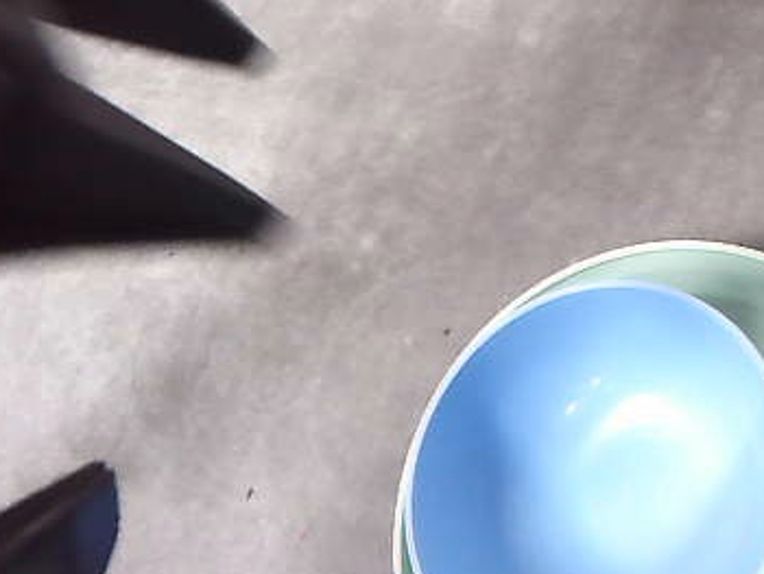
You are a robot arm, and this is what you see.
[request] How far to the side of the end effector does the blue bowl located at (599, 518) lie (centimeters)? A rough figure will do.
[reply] 4 centimeters right.
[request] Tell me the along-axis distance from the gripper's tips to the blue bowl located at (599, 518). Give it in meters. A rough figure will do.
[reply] 0.20 meters.
